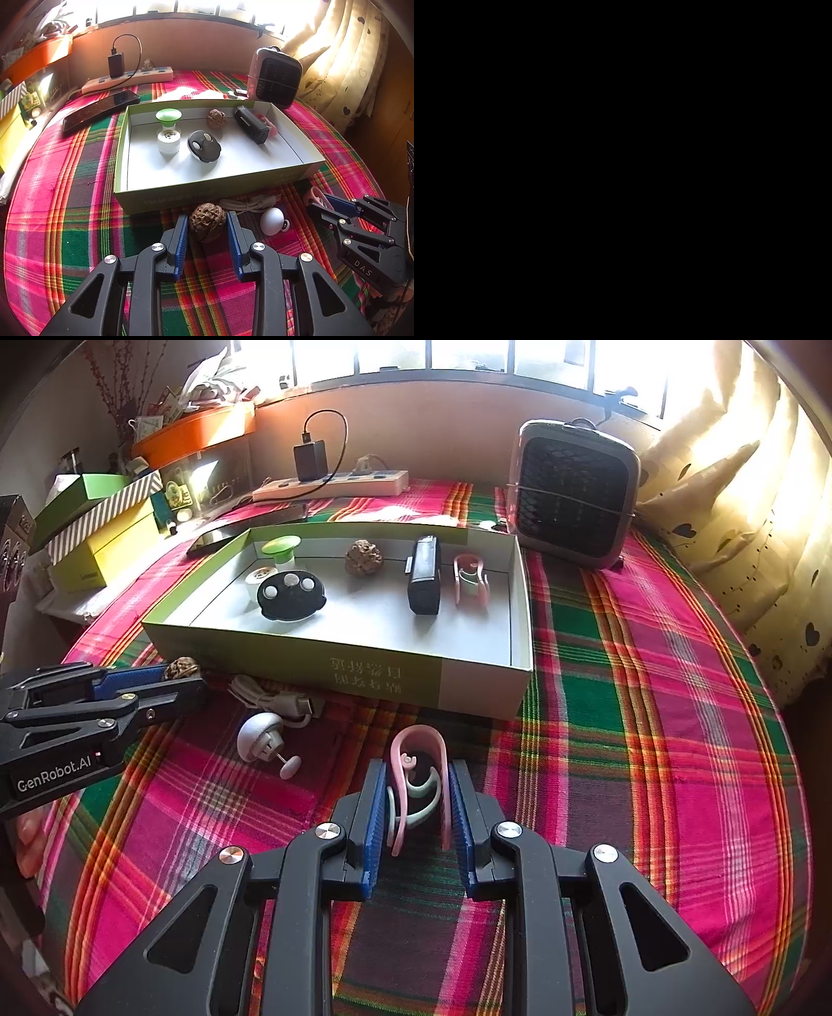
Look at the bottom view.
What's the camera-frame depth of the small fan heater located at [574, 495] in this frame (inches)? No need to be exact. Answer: 8 inches
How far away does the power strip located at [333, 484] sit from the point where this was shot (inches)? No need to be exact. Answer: 15 inches
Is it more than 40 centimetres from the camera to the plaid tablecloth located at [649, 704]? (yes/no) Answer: No
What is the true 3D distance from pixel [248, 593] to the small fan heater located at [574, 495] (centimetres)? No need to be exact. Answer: 28 centimetres
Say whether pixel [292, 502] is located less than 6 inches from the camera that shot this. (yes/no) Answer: No
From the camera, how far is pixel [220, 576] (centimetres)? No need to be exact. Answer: 23 centimetres
